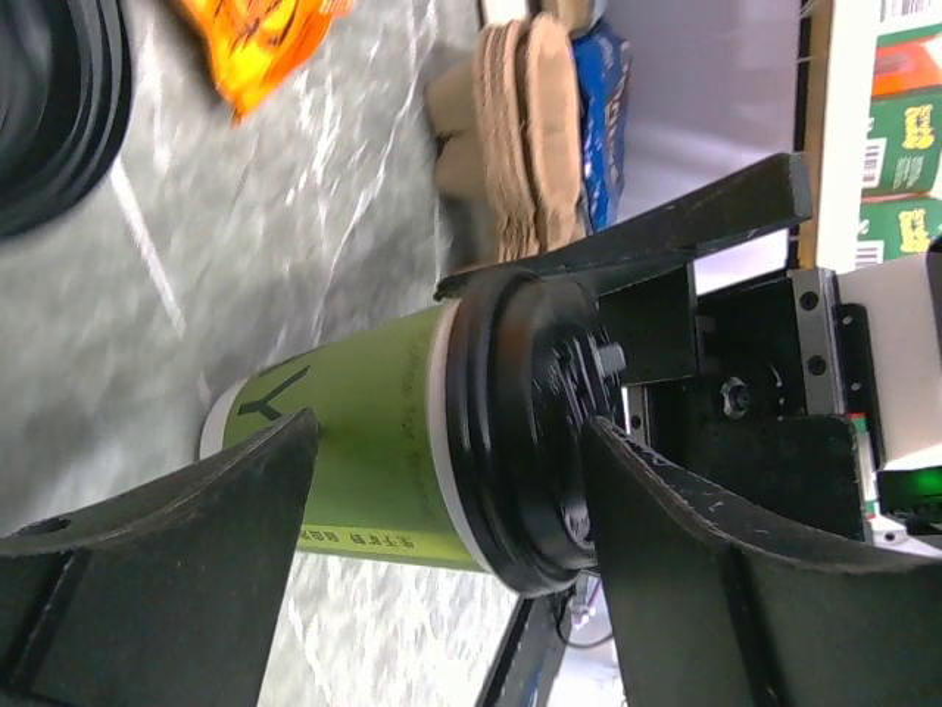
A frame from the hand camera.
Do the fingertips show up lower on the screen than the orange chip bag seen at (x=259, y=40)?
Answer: yes
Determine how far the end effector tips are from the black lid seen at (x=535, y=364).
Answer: about 31 mm
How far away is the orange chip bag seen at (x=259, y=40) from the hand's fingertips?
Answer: about 141 mm
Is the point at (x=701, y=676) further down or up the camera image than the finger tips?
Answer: down
